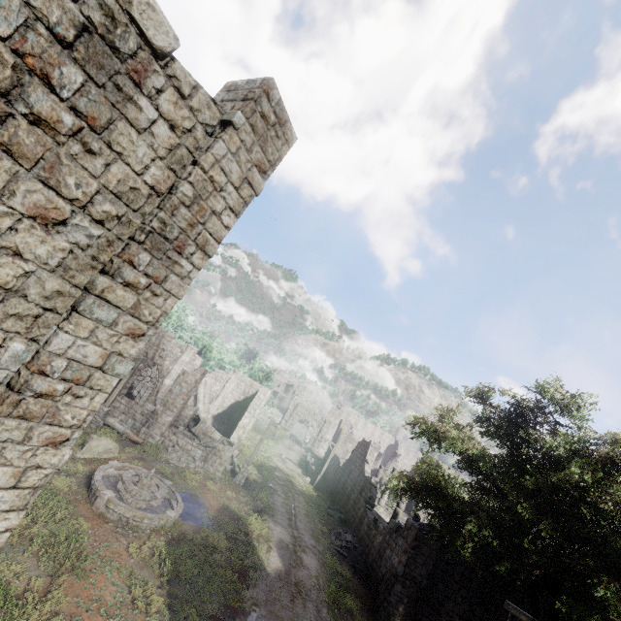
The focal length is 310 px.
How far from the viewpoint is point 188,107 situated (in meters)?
5.08

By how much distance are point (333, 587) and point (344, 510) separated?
1287cm

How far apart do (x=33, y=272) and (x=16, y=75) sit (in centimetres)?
230

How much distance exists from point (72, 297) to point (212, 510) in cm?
1584

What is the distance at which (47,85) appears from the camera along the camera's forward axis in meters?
3.73

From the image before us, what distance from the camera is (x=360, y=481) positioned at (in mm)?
27688

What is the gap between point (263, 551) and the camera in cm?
1520

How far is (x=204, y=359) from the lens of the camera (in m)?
45.7

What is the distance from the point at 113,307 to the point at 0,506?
10.7 feet

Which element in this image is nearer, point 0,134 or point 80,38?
point 0,134

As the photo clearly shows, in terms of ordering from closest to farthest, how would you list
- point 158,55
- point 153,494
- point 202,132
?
point 158,55 → point 202,132 → point 153,494

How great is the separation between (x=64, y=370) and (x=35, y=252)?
5.75ft

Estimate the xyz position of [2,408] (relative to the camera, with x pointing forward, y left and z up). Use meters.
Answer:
(4.21, 4.18, -1.34)

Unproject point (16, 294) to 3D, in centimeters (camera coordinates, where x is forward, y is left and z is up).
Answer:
(416, 394, 21)

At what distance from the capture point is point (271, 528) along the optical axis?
17.8 meters

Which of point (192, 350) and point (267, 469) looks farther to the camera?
point (192, 350)

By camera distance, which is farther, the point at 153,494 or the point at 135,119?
the point at 153,494

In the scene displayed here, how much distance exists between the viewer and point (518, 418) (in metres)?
14.6

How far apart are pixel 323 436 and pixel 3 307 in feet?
177

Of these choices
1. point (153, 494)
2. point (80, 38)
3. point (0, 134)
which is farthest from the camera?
point (153, 494)

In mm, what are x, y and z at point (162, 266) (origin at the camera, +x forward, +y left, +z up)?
(5367, 2558, 763)

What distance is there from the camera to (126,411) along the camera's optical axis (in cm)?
2112

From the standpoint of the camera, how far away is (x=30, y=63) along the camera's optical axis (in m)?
3.57
